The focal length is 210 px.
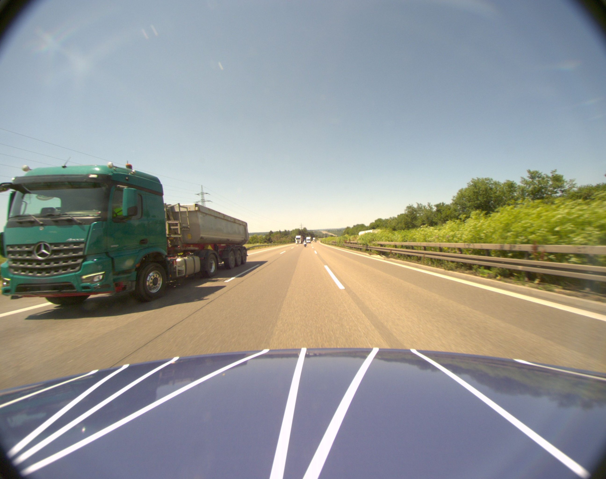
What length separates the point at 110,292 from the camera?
4.70 metres

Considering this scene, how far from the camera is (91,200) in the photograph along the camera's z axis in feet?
21.3

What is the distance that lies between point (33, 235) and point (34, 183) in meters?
1.38

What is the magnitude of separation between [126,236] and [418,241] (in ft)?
46.1

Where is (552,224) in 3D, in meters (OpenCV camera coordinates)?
(7.20, -0.50, 6.16)

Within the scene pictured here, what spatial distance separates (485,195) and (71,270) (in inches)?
1954

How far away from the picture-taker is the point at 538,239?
560cm

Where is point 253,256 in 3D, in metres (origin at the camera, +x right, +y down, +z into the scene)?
(-5.45, 1.62, 23.02)

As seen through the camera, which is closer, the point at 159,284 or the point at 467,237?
the point at 159,284

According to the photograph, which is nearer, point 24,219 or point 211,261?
point 24,219

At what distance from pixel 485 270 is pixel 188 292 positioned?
33.8 ft

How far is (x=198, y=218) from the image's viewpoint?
345 inches

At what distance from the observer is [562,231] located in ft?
18.3

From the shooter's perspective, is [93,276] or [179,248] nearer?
[93,276]

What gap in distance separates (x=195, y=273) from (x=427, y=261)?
1067 cm

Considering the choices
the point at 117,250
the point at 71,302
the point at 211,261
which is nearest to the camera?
the point at 117,250

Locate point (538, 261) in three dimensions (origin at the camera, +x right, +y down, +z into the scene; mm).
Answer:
(6777, 556, 6145)

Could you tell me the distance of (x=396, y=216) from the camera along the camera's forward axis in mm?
78438

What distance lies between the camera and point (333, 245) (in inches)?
1846

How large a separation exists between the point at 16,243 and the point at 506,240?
1276 centimetres

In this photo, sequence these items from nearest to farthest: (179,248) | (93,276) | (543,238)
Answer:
(93,276), (543,238), (179,248)

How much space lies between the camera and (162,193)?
260 inches

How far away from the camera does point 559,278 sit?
504 centimetres
